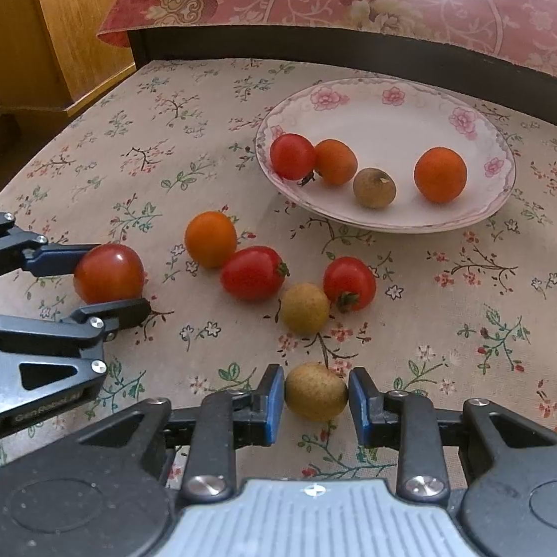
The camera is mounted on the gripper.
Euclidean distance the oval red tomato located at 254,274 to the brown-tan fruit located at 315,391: 8.0 centimetres
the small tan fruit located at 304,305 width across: 2.4 centimetres
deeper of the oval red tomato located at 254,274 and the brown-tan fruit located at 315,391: the oval red tomato
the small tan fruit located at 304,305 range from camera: 18.6 centimetres
